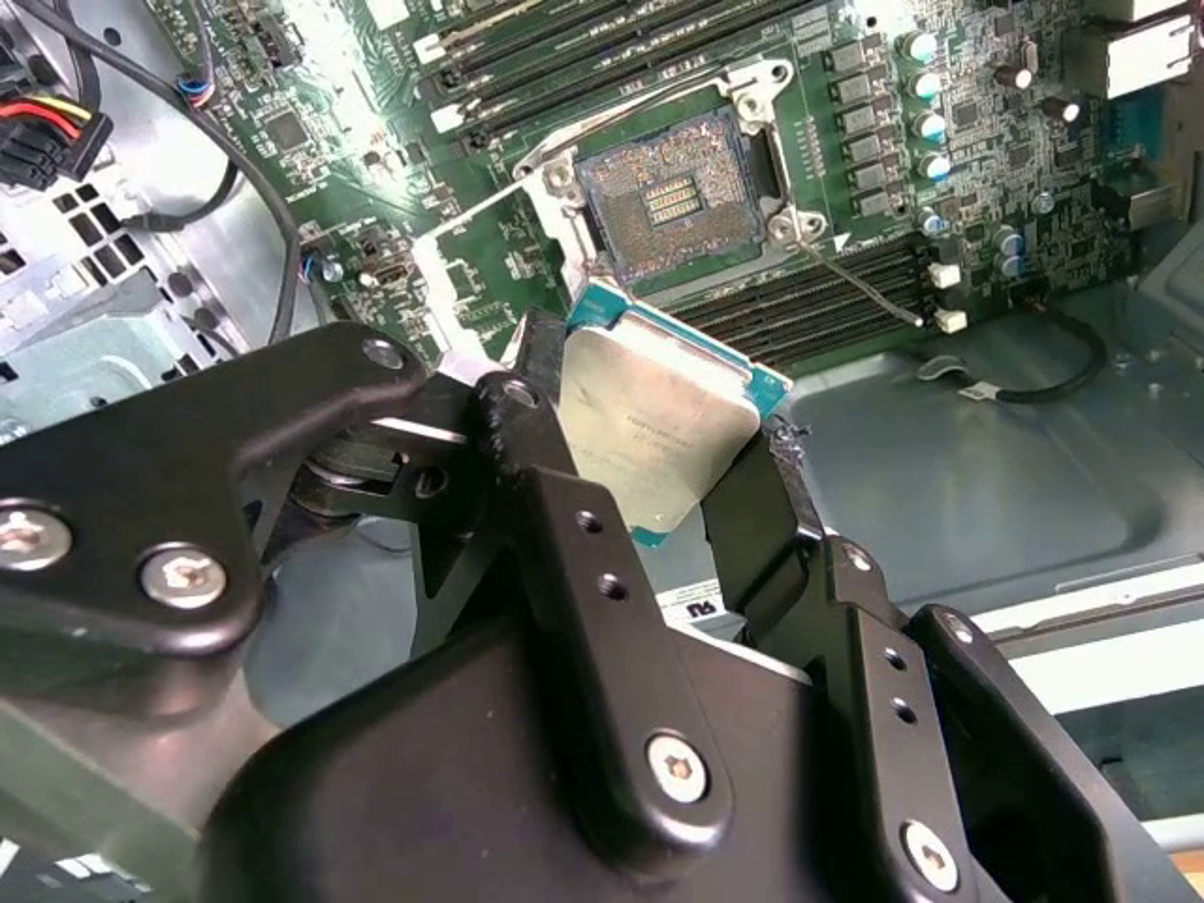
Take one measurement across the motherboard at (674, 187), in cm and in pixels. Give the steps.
Physical size ≈ 31.5 cm
Opposite edges: (279, 187), (1176, 187)
Apparent size = 1176 - 279 = 897 px
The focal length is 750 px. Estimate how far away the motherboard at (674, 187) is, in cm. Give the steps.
Distance from the camera = focal length · physical size / apparent size = 750 · 31.5 / 897 = 26.3 cm
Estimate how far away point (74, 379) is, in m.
0.23
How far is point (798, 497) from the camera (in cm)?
12.9
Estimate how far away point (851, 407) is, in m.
0.30
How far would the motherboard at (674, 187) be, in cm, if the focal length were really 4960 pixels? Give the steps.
Distance from the camera = focal length · physical size / apparent size = 4960 · 31.5 / 897 = 174.2 cm
